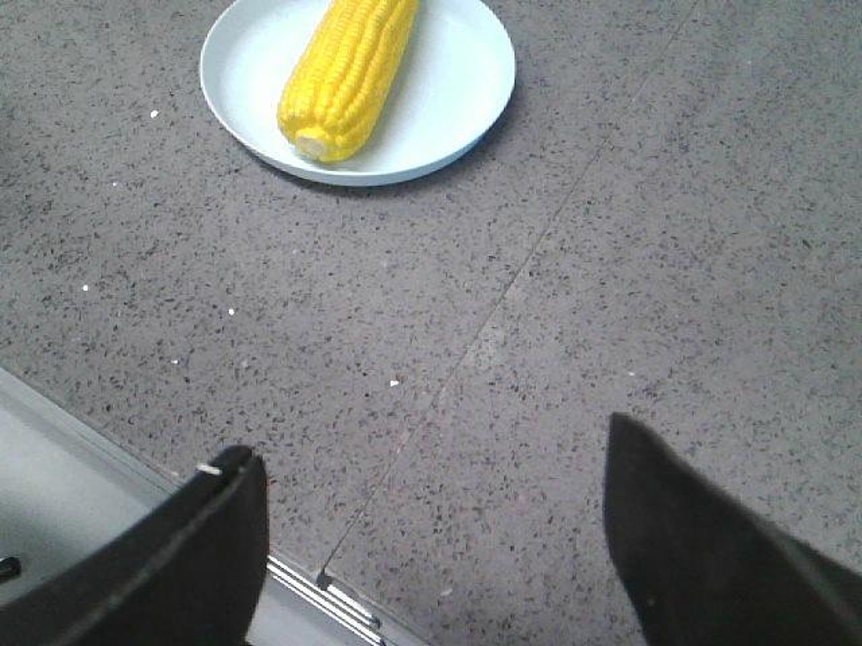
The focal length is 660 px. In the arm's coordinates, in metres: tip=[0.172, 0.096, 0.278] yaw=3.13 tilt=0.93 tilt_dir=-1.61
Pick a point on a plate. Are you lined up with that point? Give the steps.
Plate: at (453, 86)
Where the gripper would land, going straight down: (433, 626)
Offset right in the picture ~ 0.018 m
Offset up in the picture ~ 0.299 m
Picture right, in the arm's axes = (cos(yaw), sin(yaw)) = (cos(3.13), sin(3.13)) = (-1.000, 0.012)
Picture up, in the arm's axes = (-sin(yaw), cos(yaw)) = (-0.012, -1.000)
Move = offset right * picture right + offset up * picture up = 0.018 * (-1.000, 0.012) + 0.299 * (-0.012, -1.000) = (-0.022, -0.299) m
New position = tip + move = (0.172, 0.096) + (-0.022, -0.299) = (0.150, -0.203) m
Length of the move = sqrt((-0.022)**2 + (-0.299)**2) = 0.300 m
Lined up (within 0.02 m)? 0.300 >= 0.02, so no
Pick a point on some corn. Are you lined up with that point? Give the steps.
Corn: at (337, 90)
Where the gripper would land, going straight down: (433, 626)
Offset right in the picture ~ -0.046 m
Offset up in the picture ~ 0.244 m
Picture right, in the arm's axes = (cos(yaw), sin(yaw)) = (cos(3.13), sin(3.13)) = (-1.000, 0.012)
Picture up, in the arm's axes = (-sin(yaw), cos(yaw)) = (-0.012, -1.000)
Move = offset right * picture right + offset up * picture up = -0.046 * (-1.000, 0.012) + 0.244 * (-0.012, -1.000) = (0.043, -0.245) m
New position = tip + move = (0.172, 0.096) + (0.043, -0.245) = (0.215, -0.149) m
Length of the move = sqrt(0.043**2 + (-0.245)**2) = 0.249 m
Lined up (within 0.02 m)? 0.249 >= 0.02, so no
